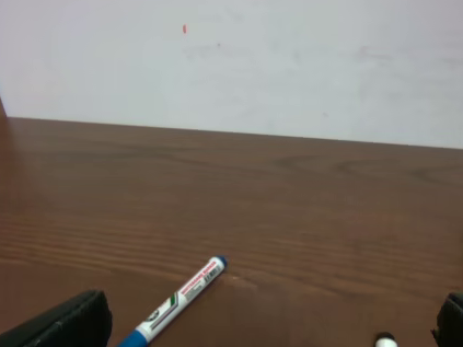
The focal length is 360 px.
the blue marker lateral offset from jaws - left by 9.2cm
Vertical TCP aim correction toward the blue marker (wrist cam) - down
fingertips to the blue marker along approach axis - 12.3cm
